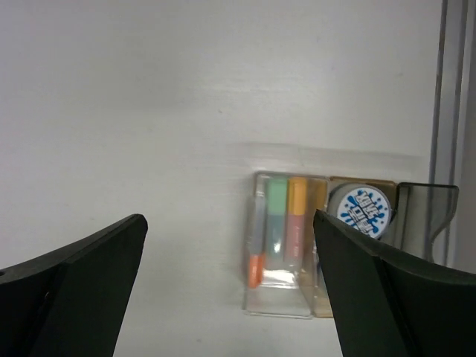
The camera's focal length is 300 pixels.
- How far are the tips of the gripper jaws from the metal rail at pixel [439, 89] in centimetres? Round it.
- Roughly 39cm
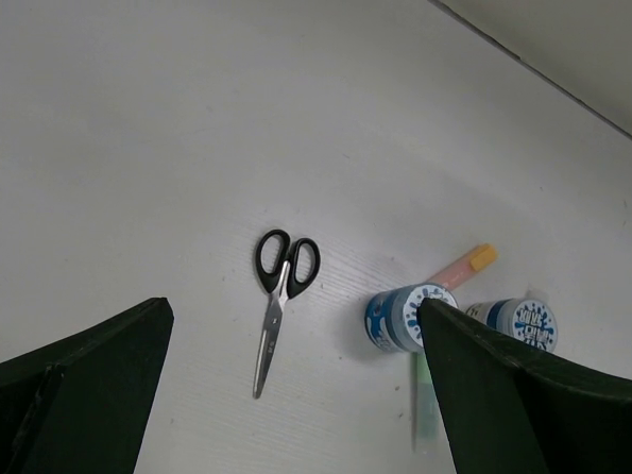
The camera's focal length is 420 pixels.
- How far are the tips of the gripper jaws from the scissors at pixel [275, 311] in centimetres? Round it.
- Roughly 24cm
